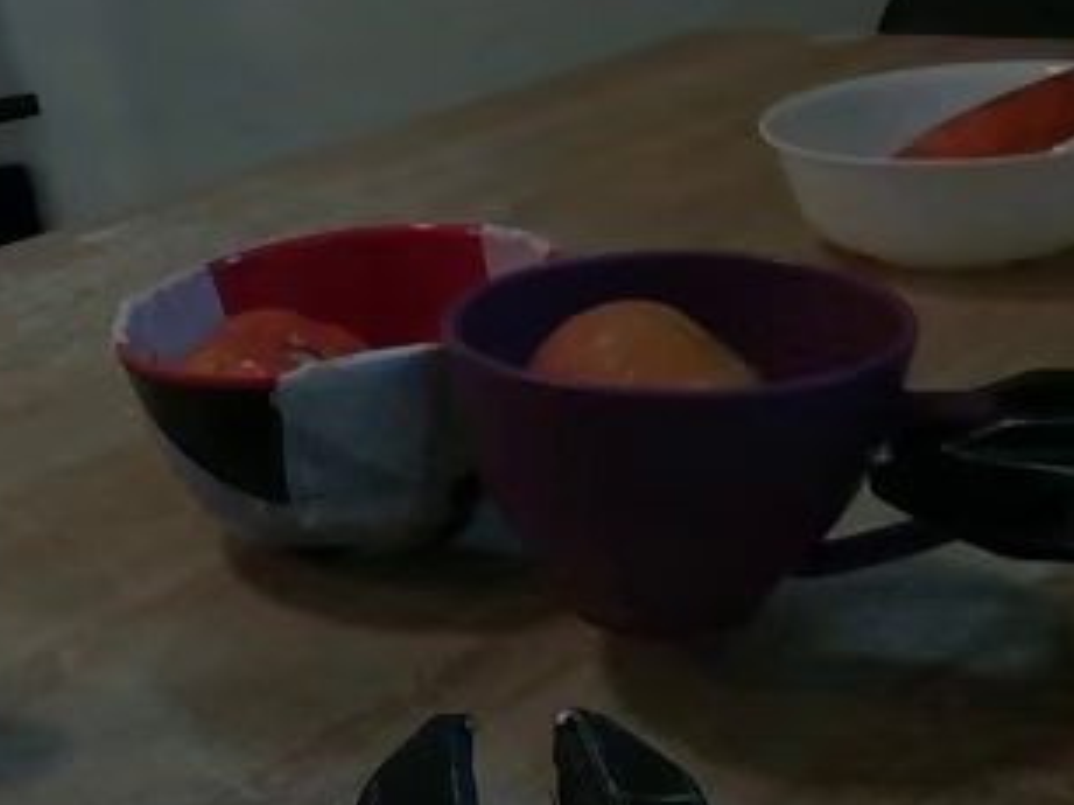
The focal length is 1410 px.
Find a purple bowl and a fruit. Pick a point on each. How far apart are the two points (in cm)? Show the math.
Purple bowl: at (662, 505), depth ~ 28.1 cm
Fruit: at (638, 341), depth ~ 30.9 cm
Offset across the image ~ 3.7 cm
Depth offset = 30.9 - 28.1 = 2.8 cm
Total distance = sqrt(offset across the image**2 + depth offset**2) = sqrt(3.7**2 + 2.8**2) = 4.6 cm
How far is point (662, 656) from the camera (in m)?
0.34
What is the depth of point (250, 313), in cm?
44.2
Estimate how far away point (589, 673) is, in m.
0.34
